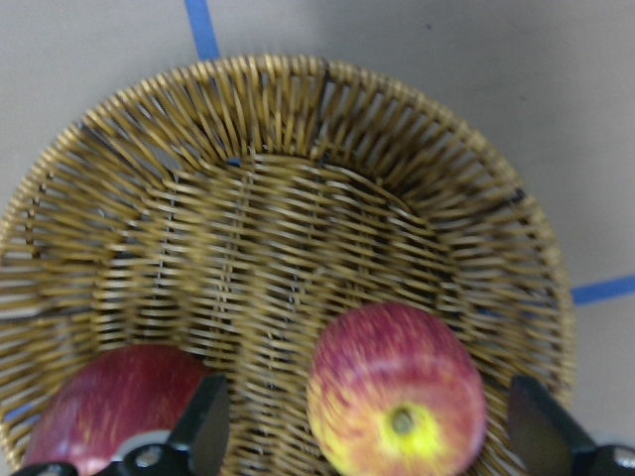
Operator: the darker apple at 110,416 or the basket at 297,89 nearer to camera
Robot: the darker apple
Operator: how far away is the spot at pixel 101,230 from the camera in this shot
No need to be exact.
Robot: 20 centimetres
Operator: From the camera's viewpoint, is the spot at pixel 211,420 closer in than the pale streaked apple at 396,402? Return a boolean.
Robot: true
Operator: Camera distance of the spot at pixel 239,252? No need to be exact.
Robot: 22 centimetres
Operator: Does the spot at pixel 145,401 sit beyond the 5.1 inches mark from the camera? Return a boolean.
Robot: true
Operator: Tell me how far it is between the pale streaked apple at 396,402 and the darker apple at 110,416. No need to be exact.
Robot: 10 centimetres
